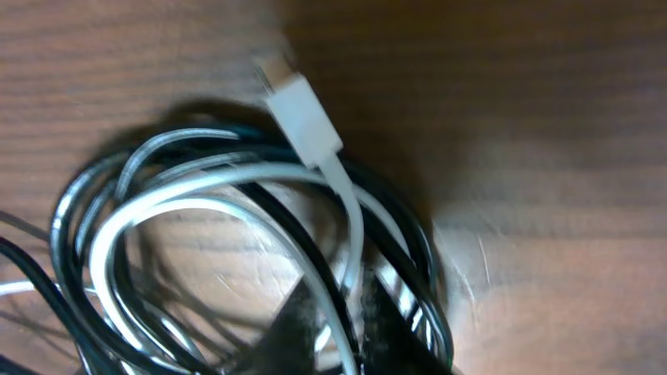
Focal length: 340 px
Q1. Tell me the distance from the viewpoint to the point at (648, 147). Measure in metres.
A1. approximately 0.07 m

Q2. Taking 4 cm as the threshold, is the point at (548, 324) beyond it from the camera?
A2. yes

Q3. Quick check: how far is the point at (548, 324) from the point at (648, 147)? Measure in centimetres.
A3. approximately 6 cm

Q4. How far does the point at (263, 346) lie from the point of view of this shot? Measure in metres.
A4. approximately 0.06 m

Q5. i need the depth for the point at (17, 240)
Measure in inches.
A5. approximately 4 in

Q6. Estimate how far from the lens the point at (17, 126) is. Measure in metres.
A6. approximately 0.09 m

